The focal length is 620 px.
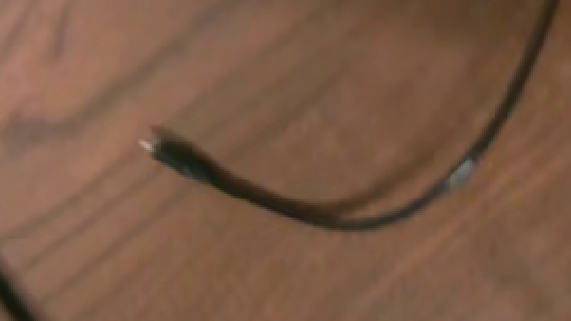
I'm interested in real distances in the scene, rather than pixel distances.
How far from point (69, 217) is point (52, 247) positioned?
0.017 m

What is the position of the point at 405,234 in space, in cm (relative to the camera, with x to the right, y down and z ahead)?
(4.5, 2.8, 22.7)

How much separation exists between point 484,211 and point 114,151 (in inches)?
6.30

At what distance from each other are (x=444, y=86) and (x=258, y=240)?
0.095m

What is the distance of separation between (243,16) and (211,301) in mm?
117

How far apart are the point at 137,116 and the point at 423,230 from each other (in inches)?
5.22

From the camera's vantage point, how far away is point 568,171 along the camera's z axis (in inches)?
8.11

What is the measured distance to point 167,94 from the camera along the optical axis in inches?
10.68

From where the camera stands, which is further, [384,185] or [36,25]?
[36,25]

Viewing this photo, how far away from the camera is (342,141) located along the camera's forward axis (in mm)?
239

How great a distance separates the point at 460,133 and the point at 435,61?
0.094 ft

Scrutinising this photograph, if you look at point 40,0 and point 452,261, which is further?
point 40,0

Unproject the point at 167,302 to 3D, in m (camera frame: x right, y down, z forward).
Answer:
(-0.049, 0.061, 0.265)

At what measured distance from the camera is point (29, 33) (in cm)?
30.2

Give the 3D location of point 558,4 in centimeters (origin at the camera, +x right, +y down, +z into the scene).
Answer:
(9.7, -5.5, 21.1)

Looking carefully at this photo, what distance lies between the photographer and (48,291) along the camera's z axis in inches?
11.40

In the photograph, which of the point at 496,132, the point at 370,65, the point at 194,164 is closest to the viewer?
the point at 496,132

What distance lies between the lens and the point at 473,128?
8.66 inches

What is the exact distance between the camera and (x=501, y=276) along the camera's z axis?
212mm

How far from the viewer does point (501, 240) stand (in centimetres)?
21.3

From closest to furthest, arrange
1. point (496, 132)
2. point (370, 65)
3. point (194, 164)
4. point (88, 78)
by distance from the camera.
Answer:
point (496, 132)
point (370, 65)
point (194, 164)
point (88, 78)

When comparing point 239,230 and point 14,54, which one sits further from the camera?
point 14,54

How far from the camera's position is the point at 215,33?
0.264m
